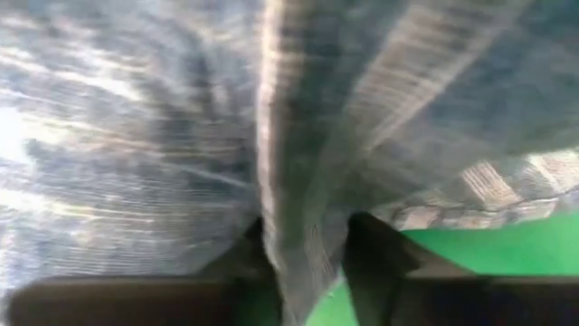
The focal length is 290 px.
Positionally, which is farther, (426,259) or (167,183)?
(167,183)

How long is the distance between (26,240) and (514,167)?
0.590 feet

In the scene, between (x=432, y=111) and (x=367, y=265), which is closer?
(x=367, y=265)

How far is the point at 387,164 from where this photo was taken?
10.1cm

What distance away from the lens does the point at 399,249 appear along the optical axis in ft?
0.218

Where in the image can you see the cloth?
[303,244]

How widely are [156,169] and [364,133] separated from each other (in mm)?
73

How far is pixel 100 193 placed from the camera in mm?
104

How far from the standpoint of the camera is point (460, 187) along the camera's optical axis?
0.338 feet

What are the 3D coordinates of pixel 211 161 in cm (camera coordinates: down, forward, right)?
(-0.1, 10.2, -2.7)

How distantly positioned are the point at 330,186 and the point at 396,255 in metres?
0.038

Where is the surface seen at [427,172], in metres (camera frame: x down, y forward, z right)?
(0.003, 0.102, 0.049)

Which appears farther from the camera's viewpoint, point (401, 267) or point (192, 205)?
point (192, 205)

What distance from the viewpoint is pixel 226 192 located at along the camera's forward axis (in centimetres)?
10.4

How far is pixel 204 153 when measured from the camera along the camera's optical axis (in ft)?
0.333

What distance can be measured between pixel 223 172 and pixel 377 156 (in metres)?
0.054

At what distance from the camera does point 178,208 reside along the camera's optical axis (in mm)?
104

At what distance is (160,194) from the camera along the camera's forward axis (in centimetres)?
10.3
